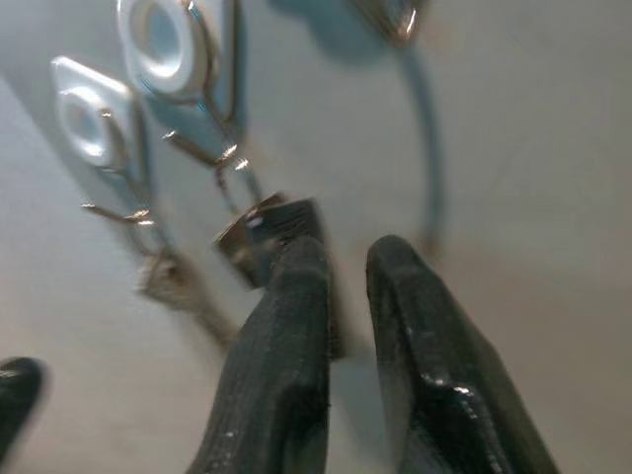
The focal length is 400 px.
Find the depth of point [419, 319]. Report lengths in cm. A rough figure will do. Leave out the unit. 6
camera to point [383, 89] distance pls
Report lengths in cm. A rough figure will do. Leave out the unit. 11
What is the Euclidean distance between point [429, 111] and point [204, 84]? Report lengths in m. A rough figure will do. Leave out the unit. 0.08
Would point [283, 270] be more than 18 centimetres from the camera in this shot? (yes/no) no
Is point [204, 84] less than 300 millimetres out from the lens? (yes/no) yes
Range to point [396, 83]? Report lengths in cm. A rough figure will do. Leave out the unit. 10
